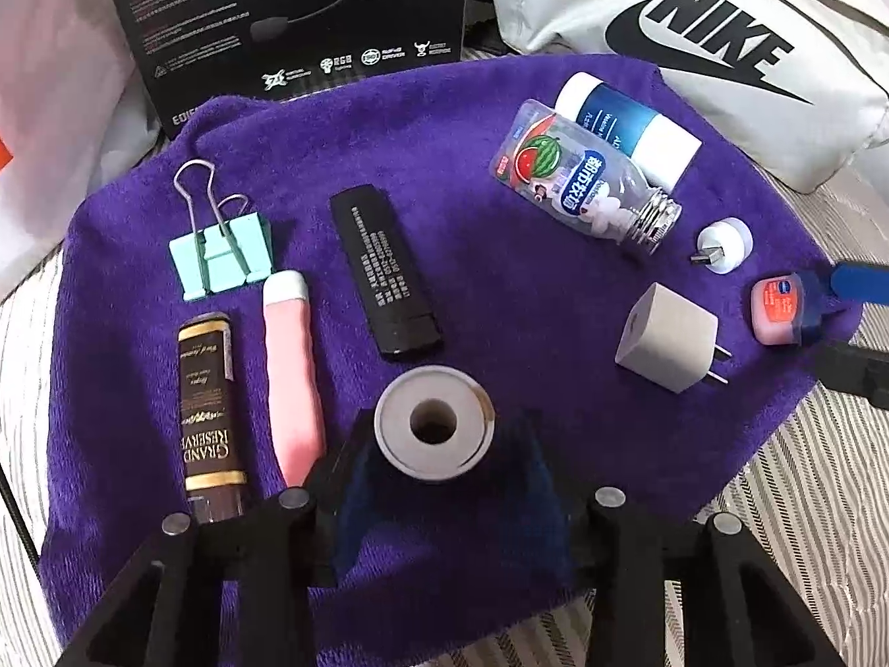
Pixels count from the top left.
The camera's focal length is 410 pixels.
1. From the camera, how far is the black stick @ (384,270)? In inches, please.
5.5 in
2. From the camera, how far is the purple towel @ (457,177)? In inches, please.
7.0 in
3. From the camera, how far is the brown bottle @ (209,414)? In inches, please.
4.5 in
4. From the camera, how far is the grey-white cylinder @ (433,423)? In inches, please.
4.3 in
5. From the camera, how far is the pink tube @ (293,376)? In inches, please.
4.8 in
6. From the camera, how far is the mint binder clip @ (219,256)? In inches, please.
5.5 in
